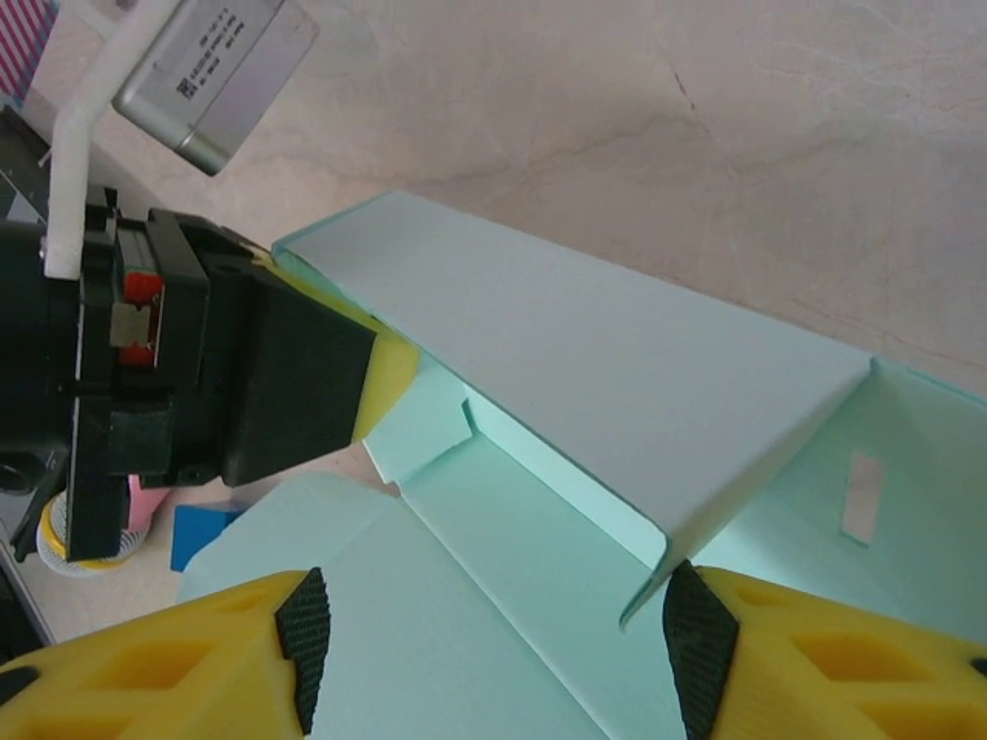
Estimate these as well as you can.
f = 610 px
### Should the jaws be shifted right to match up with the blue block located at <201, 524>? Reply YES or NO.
NO.

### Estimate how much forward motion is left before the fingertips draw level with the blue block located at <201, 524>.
About 15.6 cm.

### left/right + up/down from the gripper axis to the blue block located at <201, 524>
Left by 13.7 cm, down by 11.9 cm.

